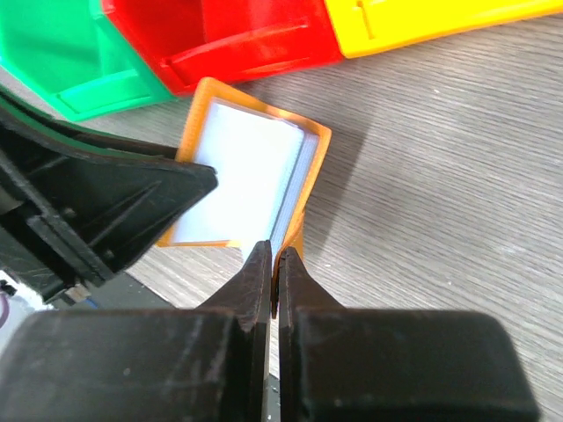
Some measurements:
Point (467, 165) has a depth from the camera of 7.4 inches.
Of point (76, 162) and point (392, 111), the camera is closer to point (76, 162).
Point (53, 124) lies at roughly 6.5 inches from the camera.
